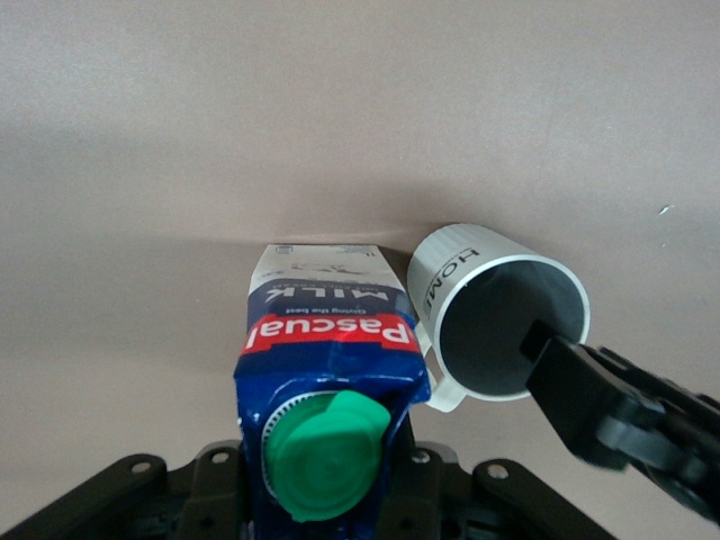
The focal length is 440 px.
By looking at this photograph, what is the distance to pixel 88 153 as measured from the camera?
25.9 cm

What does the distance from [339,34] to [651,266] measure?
269 millimetres

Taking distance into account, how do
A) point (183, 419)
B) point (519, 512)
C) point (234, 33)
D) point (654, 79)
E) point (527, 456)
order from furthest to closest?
1. point (527, 456)
2. point (183, 419)
3. point (654, 79)
4. point (234, 33)
5. point (519, 512)

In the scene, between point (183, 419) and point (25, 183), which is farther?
point (183, 419)

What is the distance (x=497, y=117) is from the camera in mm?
275

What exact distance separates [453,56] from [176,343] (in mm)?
259

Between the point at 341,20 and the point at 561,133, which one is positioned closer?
the point at 341,20

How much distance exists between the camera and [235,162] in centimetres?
26.9

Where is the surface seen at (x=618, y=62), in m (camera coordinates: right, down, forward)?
(0.160, -0.134, 0.272)

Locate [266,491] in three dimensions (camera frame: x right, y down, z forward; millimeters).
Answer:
(-25, 56, 112)

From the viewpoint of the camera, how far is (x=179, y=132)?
26.1 cm

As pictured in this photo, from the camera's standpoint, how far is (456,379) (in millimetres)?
213

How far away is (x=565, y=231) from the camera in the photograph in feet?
0.987

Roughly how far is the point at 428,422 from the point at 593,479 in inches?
6.36

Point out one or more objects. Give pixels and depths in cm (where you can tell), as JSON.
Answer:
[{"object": "dark-blue milk", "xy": [327, 350], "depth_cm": 11.8}, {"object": "cup", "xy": [495, 321]}]

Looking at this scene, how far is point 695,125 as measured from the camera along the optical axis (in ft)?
0.944

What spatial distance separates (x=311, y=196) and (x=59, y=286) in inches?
6.84

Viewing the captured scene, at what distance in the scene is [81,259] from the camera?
0.908ft
